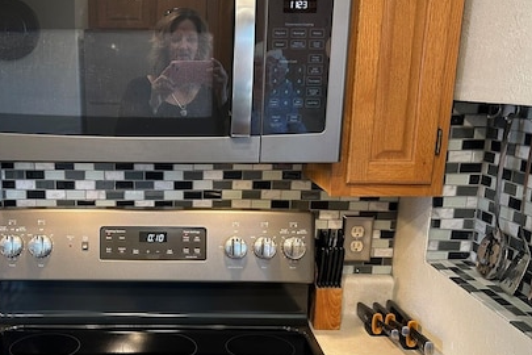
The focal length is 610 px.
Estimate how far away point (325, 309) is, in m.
1.598
